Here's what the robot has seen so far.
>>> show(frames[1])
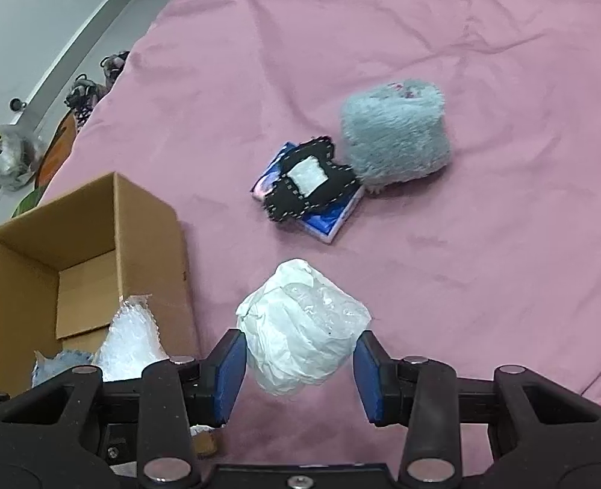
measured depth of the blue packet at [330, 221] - 328 millimetres
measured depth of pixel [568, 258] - 276 millimetres
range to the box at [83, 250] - 382 millimetres
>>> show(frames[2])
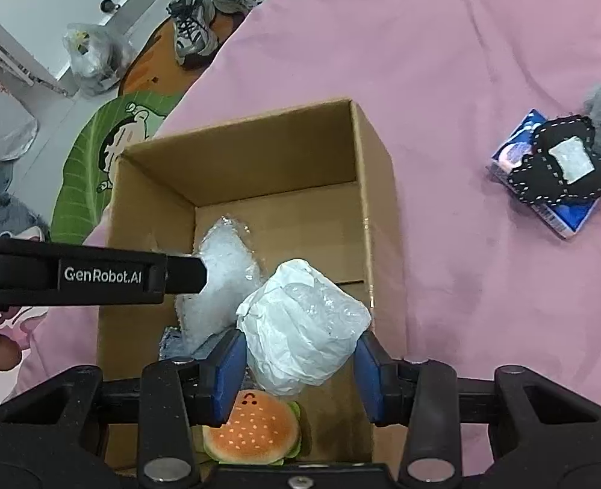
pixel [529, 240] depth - 265 millimetres
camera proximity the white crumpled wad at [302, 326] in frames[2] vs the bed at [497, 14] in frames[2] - the white crumpled wad
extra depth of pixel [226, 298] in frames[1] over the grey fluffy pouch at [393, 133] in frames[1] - 63 millimetres
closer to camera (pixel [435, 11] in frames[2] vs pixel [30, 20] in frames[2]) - pixel [435, 11] in frames[2]
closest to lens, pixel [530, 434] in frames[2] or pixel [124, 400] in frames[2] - pixel [530, 434] in frames[2]
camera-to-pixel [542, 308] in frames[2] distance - 249 millimetres
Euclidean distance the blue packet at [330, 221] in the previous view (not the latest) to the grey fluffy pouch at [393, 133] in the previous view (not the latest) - 80 millimetres
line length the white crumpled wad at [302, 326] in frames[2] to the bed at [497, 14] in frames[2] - 333 millimetres
